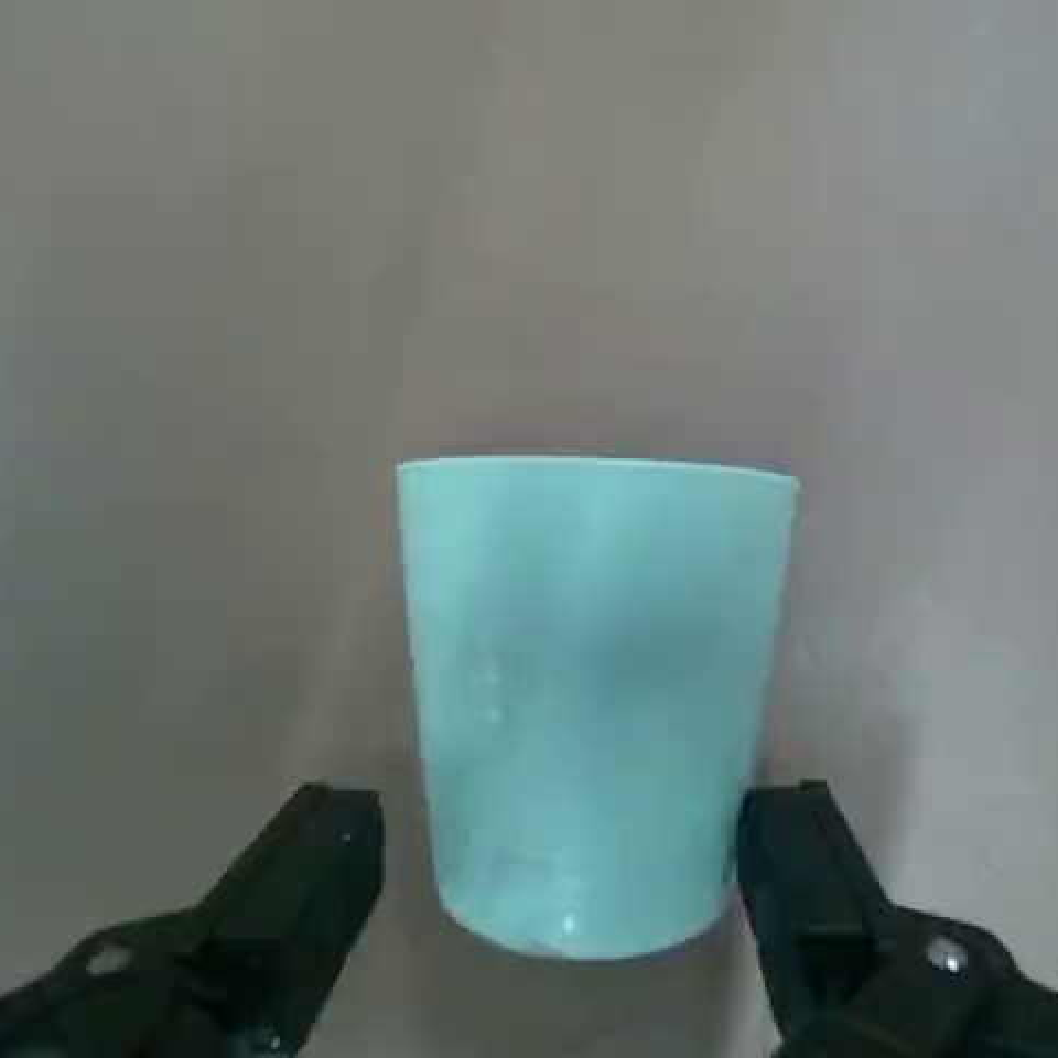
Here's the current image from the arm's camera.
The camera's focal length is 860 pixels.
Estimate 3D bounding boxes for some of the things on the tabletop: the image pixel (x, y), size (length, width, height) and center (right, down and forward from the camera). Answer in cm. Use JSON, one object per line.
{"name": "light blue plastic cup", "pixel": [591, 640], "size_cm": [7.8, 6.5, 7.2], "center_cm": [1.4, 3.2, 16.0]}

